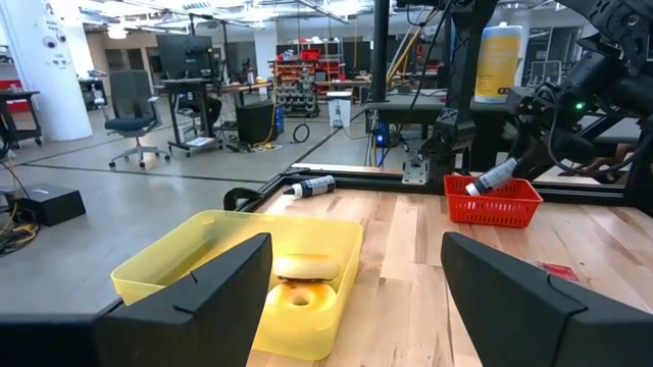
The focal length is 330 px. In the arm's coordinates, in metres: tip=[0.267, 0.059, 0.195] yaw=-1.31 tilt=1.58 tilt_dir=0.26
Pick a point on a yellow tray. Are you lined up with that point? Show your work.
Yellow tray: pixel (296, 334)
Going straight down, the gripper lands: below the image
Offset right in the image ~ -0.050 m
Offset up in the image ~ 0.150 m
Image right, in the arm's axes = (cos(yaw), sin(yaw)) = (cos(-1.31), sin(-1.31)) = (0.258, -0.966)
Image up, in the arm's axes = (-sin(yaw), cos(yaw)) = (0.966, 0.258)
Move = offset right * image right + offset up * image up = -0.050 * (0.258, -0.966) + 0.150 * (0.966, 0.258) = (0.132, 0.087) m
Target = tip + move = (0.267, 0.059) + (0.132, 0.087) = (0.399, 0.146) m
Length of the move = sqrt(0.132**2 + 0.087**2) = 0.158 m
Lined up (within 0.02 m)? 0.158 >= 0.02, so no
